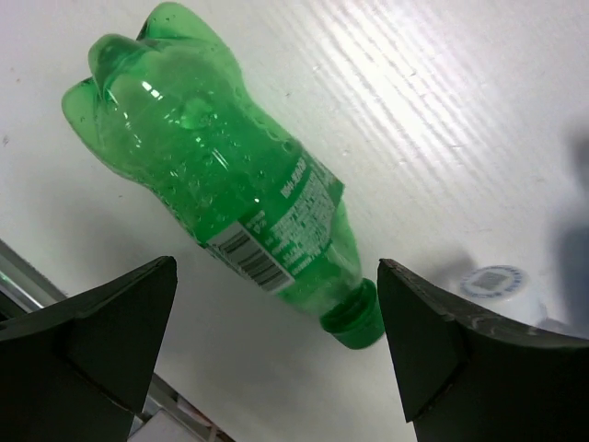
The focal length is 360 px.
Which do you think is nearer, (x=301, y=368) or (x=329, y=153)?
(x=329, y=153)

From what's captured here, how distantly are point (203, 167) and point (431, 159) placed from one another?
11.2cm

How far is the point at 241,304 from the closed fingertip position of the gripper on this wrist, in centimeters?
5.8

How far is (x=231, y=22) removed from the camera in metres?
0.158

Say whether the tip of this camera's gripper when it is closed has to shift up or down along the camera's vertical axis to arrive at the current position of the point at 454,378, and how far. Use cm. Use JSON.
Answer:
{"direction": "down", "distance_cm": 1.7}

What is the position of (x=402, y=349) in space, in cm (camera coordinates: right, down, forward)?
(3.7, 4.0, 11.4)

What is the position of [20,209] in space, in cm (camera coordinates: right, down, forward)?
(-14.0, -0.8, 18.7)

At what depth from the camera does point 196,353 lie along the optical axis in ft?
0.678

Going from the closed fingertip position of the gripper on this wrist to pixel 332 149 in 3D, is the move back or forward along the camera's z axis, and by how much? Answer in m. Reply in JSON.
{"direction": "forward", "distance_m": 0.023}

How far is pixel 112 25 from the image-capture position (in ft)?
0.527

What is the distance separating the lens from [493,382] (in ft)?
0.207

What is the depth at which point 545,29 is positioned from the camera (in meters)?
0.155

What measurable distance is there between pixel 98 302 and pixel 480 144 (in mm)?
170

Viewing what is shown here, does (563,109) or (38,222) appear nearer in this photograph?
(563,109)

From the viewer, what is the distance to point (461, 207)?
17.8 centimetres

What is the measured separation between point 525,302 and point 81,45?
22.0 centimetres

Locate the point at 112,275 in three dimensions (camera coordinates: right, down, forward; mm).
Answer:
(-95, 28, 195)

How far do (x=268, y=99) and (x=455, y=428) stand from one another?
0.143 metres

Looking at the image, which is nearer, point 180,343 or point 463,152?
point 463,152

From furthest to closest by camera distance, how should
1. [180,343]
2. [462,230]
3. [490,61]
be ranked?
[180,343] > [462,230] > [490,61]

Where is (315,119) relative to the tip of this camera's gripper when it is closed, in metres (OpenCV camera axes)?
(0.018, -0.066, 0.019)

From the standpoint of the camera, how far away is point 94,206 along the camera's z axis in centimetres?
18.5

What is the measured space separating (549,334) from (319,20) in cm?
14.6

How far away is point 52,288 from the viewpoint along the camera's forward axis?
20.1 centimetres

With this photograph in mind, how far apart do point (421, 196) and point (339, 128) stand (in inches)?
2.08

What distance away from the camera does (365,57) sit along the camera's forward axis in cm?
16.1

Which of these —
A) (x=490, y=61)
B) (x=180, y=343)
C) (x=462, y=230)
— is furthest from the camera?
(x=180, y=343)
